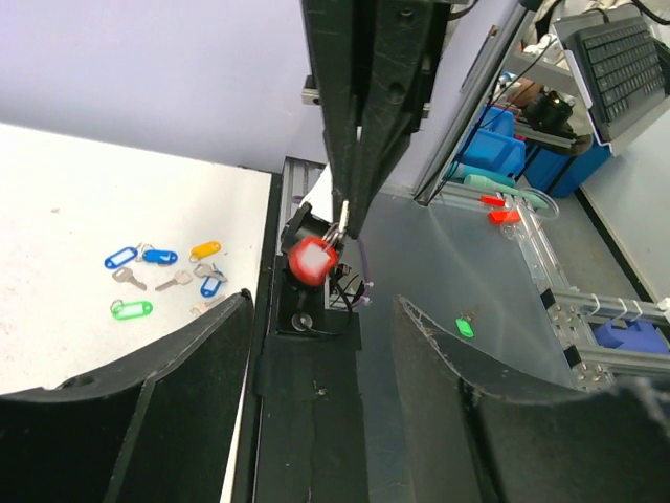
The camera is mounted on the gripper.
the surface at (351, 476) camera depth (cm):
48.9
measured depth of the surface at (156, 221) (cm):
65.6
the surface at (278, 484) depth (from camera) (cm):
46.4
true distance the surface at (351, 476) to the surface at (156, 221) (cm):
47.1
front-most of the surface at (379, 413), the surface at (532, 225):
surface at (379, 413)
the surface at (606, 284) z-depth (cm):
215.9
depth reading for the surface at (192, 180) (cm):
73.5
